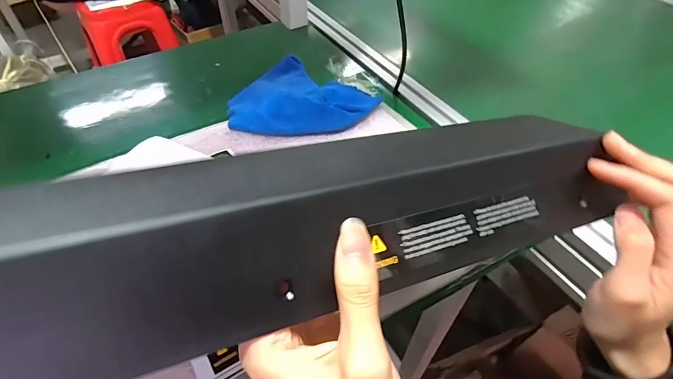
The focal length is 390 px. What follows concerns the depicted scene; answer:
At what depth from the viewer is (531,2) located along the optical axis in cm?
85.1

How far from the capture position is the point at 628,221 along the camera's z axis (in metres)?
0.24

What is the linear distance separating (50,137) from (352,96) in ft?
1.38

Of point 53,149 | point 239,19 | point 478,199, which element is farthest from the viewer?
point 239,19

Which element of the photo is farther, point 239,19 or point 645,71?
point 239,19

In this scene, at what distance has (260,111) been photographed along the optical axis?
0.51 meters

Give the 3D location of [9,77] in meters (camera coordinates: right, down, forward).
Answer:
(-1.291, -0.441, 1.453)

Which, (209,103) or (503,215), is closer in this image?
(503,215)

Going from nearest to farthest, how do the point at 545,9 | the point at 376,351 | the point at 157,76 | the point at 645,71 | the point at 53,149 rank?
the point at 376,351
the point at 53,149
the point at 157,76
the point at 645,71
the point at 545,9

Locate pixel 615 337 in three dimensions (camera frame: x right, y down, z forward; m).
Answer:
(0.169, 0.090, 0.244)

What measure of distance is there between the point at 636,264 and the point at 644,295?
0.02 metres

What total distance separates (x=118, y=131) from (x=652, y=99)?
0.88m

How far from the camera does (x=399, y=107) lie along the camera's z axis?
579mm

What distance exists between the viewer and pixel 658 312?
22.6 cm

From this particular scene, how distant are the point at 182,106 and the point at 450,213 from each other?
48.6 cm

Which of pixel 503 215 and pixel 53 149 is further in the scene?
pixel 53 149

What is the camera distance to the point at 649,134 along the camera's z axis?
71.6 centimetres

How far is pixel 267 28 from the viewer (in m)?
0.71

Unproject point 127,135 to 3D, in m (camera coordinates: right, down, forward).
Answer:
(-0.293, -0.075, 0.524)

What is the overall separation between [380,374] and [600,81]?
859 mm

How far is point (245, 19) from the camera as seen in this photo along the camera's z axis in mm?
1753

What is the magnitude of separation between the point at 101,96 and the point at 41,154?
0.13 meters

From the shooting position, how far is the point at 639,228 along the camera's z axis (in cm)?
23.1
